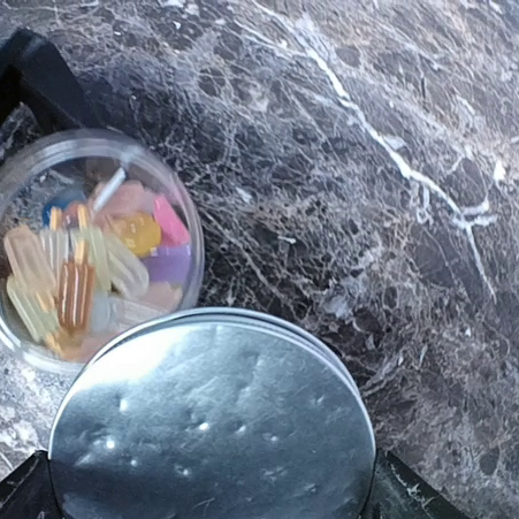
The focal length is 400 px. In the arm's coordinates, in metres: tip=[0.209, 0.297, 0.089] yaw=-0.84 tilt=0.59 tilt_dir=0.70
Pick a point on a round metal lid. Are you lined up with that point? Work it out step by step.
Round metal lid: pixel (213, 432)
Going straight down, the gripper lands at: (210, 477)
Error right in the image ~ 0.001 m
Error up in the image ~ 0.016 m
Image right, in the arm's axes = (cos(yaw), sin(yaw)) = (cos(-0.84), sin(-0.84)) = (0.667, -0.745)
Image up, in the arm's axes = (-sin(yaw), cos(yaw)) = (0.745, 0.667)
Move = error right * image right + error up * image up = 0.001 * (0.667, -0.745) + 0.016 * (0.745, 0.667) = (0.013, 0.010) m
Goal = tip + move = (0.209, 0.297) + (0.013, 0.010) = (0.222, 0.307) m
Distance to move = sqrt(0.013**2 + 0.010**2) = 0.016 m
Lined up (within 0.02 m)? 0.016 < 0.02, so yes
